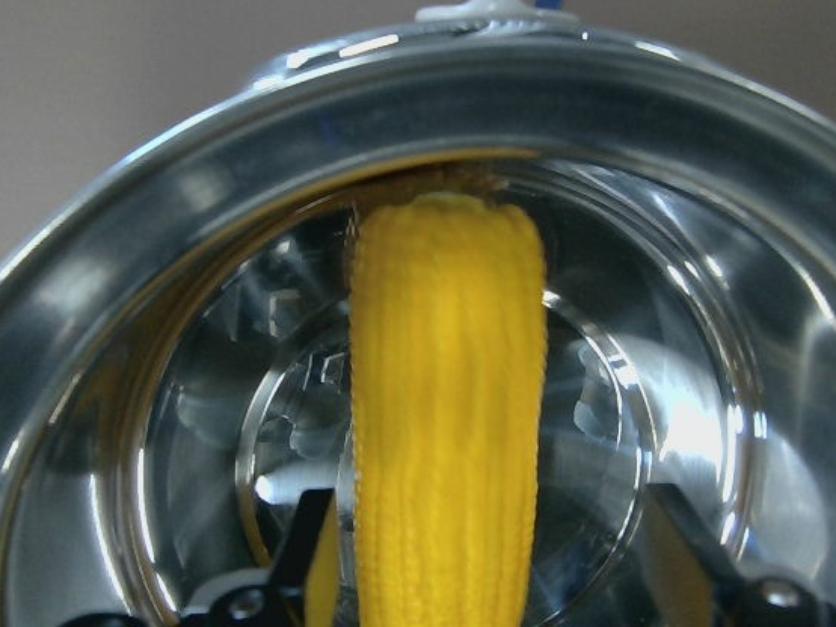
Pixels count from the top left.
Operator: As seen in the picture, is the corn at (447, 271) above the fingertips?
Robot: yes
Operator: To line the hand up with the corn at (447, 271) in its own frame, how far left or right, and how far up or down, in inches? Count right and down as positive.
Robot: [-0.4, -2.2]
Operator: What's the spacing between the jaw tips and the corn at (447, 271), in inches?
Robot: 2.3
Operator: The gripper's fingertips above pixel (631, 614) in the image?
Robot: yes
